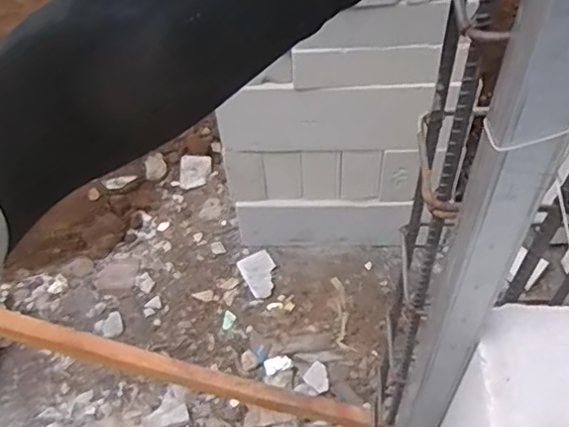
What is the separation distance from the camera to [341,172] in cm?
138.1

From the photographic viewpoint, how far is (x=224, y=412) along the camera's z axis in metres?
1.336

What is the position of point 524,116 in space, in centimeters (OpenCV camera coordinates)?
(11.5, -4.6, 27.8)

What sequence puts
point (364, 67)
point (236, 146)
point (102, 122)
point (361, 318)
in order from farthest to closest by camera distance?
point (361, 318) > point (236, 146) > point (364, 67) > point (102, 122)

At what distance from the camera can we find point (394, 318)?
0.666 metres

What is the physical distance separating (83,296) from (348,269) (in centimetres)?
69.0

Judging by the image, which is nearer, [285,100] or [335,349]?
[285,100]

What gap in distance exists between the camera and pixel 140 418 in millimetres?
1325

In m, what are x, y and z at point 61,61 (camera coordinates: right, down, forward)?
(-0.103, -0.070, 0.269)

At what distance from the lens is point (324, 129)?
51.02 inches

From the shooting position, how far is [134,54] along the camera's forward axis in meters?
0.270

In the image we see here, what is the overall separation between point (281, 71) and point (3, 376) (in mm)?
935

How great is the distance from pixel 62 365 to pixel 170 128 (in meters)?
1.241

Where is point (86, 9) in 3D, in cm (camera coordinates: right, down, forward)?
(-8.8, -9.0, 25.9)

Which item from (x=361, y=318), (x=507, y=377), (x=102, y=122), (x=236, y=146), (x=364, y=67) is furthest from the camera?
(x=361, y=318)

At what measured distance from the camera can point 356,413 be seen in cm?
105.7

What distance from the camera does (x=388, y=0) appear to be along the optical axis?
104.4 centimetres

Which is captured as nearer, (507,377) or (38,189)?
(38,189)

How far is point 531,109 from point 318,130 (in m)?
1.033

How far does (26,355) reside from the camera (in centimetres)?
138.3

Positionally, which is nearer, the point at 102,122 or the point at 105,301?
the point at 102,122

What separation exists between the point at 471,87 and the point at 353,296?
48.12 inches

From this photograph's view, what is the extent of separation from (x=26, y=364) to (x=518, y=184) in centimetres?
134.1
